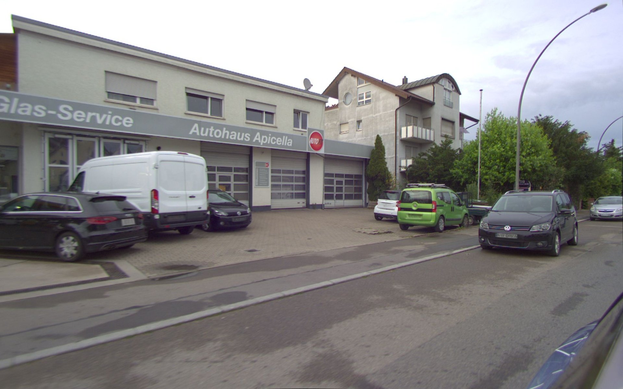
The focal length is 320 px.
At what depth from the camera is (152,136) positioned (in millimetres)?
14720

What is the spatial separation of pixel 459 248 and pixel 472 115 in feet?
107

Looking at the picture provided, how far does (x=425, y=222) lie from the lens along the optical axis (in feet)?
40.1

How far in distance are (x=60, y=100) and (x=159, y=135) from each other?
3.51m

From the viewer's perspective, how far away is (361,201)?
2434 cm

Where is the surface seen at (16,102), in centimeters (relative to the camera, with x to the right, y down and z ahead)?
(-985, -287, 1092)

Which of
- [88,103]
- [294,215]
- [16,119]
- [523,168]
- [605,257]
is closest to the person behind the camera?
[605,257]

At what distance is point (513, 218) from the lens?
813 centimetres

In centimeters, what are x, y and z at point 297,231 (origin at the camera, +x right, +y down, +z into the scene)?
(-35, 142, 1159)

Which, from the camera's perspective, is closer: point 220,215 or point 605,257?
point 605,257

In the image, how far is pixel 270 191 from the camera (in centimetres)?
1883

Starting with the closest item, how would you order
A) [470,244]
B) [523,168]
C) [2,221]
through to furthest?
1. [2,221]
2. [470,244]
3. [523,168]

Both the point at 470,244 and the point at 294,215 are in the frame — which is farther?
the point at 294,215

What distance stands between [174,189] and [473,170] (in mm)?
22142

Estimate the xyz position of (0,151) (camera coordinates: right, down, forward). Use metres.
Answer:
(-11.57, -1.41, 12.14)

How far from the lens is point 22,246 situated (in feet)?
22.9

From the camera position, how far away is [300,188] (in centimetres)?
2230

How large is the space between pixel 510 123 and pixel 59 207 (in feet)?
84.4

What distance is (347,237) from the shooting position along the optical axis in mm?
10457

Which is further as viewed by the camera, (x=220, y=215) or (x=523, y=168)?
(x=523, y=168)

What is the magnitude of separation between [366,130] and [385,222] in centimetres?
1732

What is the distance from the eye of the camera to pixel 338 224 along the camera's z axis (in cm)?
1392

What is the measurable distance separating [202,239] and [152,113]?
699 cm
